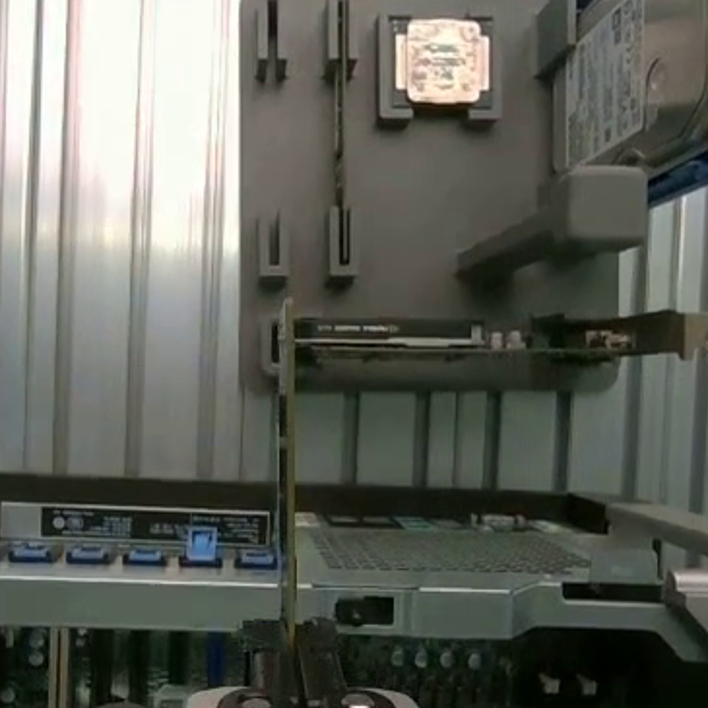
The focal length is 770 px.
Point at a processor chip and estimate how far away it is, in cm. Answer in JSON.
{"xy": [445, 53], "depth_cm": 39.6}
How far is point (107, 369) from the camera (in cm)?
41.5
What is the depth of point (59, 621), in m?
0.25
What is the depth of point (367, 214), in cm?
40.9
